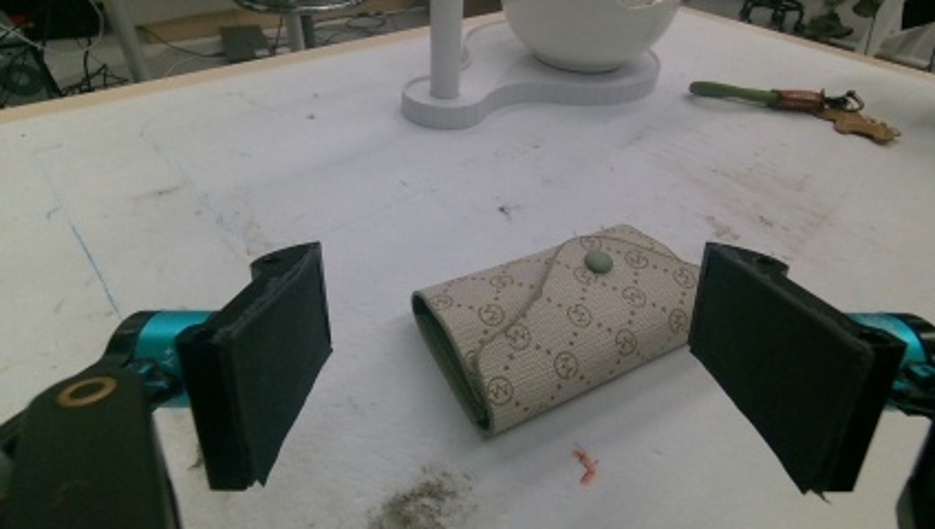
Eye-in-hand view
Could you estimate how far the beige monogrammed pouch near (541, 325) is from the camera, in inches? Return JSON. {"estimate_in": 6.2}
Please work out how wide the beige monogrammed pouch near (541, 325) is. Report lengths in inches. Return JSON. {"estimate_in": 2.1}
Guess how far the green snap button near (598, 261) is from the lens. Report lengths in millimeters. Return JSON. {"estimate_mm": 178}
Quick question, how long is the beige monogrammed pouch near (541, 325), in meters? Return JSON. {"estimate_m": 0.100}
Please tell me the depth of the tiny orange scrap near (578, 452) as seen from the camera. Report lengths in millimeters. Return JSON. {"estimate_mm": 157}
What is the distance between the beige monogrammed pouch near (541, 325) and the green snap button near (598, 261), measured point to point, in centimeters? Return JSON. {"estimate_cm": 3.8}
